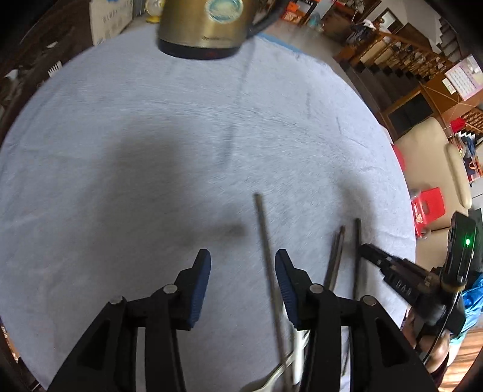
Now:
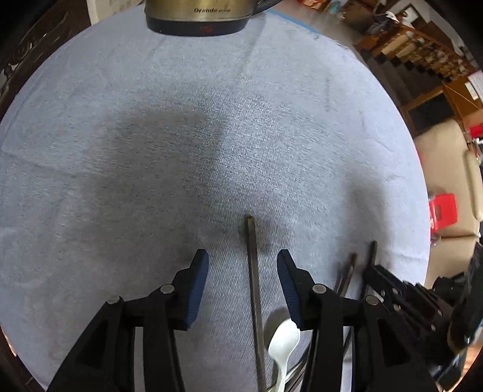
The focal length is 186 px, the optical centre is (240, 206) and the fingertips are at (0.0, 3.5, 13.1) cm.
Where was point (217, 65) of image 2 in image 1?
[222, 85]
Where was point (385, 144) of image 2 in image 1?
[361, 142]
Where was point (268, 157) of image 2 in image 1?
[267, 153]
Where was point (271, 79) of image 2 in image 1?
[264, 95]
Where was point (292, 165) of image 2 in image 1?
[284, 159]
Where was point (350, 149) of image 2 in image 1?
[330, 147]
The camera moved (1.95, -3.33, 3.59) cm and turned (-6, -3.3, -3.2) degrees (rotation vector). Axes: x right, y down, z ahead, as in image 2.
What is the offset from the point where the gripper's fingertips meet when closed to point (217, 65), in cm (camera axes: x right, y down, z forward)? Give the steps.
Match in image 1: (222, 85)
Lens distortion: too large to triangulate
Estimated depth ≈ 14.4 cm
Right of the camera ≈ -2.3 cm
Down from the camera ≈ -14.0 cm
From the fingertips = (right, down, depth) − fingertips = (-2.3, -14.0, 14.4) − (0.0, 3.5, 13.1) = (-2.3, -17.5, 1.3) cm
Between the fingers? no
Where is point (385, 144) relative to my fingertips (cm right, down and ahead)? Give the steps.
Match in image 1: (361, 142)
Lens distortion: too large to triangulate
Estimated depth ≈ 19.6 cm
Right of the camera ≈ 21.0 cm
Down from the camera ≈ -9.0 cm
From the fingertips = (right, down, depth) − fingertips = (21.0, -9.0, 19.6) − (0.0, 3.5, 13.1) = (21.0, -12.5, 6.5) cm
Between the fingers? no
